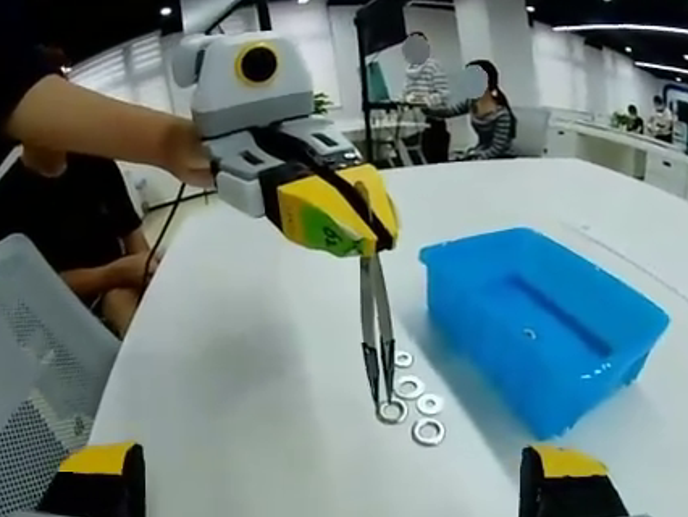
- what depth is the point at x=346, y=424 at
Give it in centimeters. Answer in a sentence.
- From the viewpoint of this photo, the point at x=346, y=424 is 18.2 cm away.
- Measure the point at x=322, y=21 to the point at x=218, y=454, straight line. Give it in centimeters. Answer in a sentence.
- The distance separating the point at x=322, y=21 and the point at x=218, y=454 is roughly 483.6 cm.
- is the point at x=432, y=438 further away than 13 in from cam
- no
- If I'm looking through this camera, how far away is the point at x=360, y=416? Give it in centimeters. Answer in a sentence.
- The distance from the camera to the point at x=360, y=416 is 18.6 cm.
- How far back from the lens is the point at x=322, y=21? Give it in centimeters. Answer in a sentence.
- From the viewpoint of this photo, the point at x=322, y=21 is 372.1 cm away.
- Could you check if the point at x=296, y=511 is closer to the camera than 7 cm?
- no
